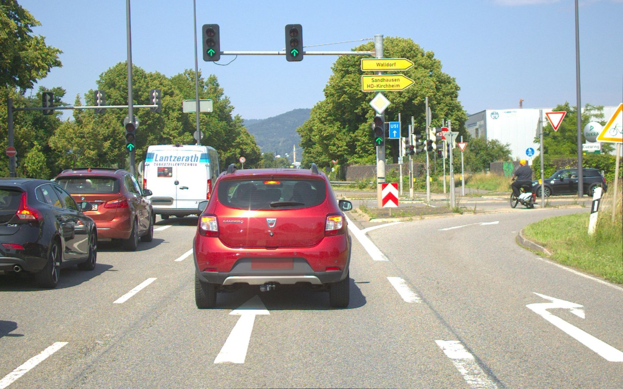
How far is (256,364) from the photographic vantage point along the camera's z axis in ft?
28.9

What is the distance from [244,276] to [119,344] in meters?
2.17

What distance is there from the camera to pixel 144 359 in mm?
9121

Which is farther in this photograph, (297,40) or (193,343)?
(297,40)

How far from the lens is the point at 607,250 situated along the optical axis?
19.0m

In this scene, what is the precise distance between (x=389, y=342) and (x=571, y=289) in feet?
16.8

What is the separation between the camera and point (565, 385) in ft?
26.1

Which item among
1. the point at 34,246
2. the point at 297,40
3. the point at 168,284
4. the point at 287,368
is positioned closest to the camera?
the point at 287,368

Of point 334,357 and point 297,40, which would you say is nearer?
point 334,357

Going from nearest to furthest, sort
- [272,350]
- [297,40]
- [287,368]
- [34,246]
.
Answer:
[287,368], [272,350], [34,246], [297,40]

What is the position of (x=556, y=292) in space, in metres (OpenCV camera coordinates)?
(3.11, 1.28, 13.98)

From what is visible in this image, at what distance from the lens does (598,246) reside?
64.5 feet

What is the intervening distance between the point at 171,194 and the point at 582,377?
2349 cm

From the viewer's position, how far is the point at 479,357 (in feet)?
30.0

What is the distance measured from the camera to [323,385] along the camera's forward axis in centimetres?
795

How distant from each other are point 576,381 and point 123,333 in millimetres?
4380

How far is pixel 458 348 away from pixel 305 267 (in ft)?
8.02

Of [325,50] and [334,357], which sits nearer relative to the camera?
[334,357]

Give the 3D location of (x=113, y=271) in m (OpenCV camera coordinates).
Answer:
(-2.99, 1.23, 16.98)

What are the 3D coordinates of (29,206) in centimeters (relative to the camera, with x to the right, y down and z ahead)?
(-348, 20, 1381)

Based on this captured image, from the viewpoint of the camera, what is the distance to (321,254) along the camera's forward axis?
38.5ft

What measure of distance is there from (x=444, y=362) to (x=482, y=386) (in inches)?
40.1

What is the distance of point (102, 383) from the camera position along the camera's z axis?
8133 mm
